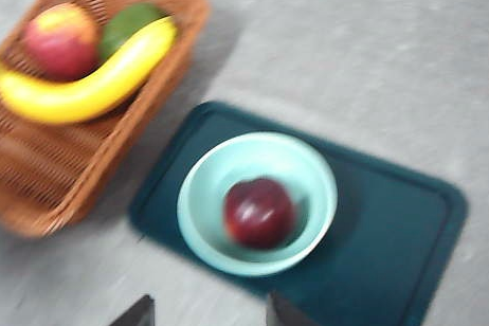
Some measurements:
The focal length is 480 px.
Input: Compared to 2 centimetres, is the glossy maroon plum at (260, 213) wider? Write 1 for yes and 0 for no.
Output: 1
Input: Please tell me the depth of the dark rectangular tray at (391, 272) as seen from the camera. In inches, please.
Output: 15.0 inches
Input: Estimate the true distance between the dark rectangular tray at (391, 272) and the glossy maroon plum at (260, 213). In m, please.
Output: 0.117 metres
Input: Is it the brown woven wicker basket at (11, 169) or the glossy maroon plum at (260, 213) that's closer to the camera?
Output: the glossy maroon plum
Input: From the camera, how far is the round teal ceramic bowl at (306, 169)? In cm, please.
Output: 38.8 centimetres
